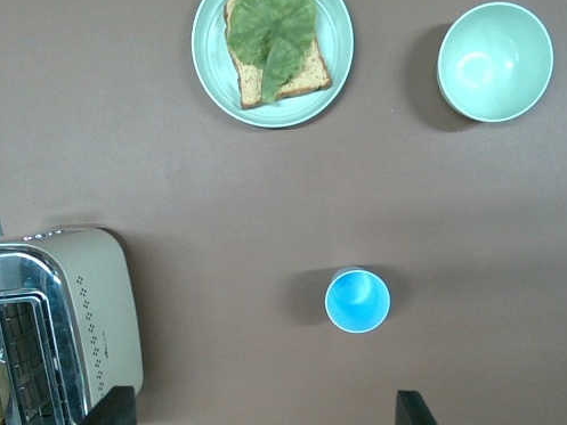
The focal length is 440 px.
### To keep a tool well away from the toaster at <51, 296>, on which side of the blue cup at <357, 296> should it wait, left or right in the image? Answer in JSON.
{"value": "right"}

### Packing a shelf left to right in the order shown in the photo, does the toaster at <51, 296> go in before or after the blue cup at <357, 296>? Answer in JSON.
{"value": "before"}

